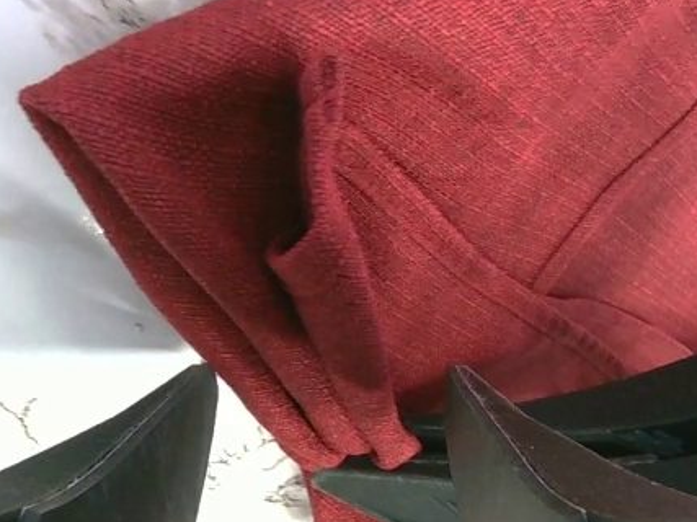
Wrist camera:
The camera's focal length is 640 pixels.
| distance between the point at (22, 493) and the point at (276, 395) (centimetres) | 7.7 |
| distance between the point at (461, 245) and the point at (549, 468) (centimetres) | 9.0 |
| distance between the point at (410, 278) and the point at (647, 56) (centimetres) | 8.0 |
